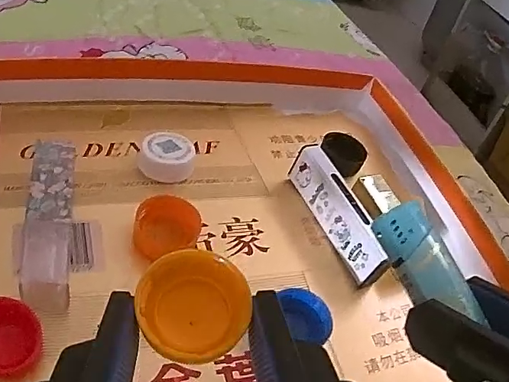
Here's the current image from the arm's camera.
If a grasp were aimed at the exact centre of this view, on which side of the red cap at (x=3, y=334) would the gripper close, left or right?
right
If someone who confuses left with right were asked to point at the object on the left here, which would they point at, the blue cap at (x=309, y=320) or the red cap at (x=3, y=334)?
the blue cap
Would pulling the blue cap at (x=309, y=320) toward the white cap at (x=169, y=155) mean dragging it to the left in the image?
yes
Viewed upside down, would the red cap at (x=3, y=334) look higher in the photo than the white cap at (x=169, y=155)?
yes
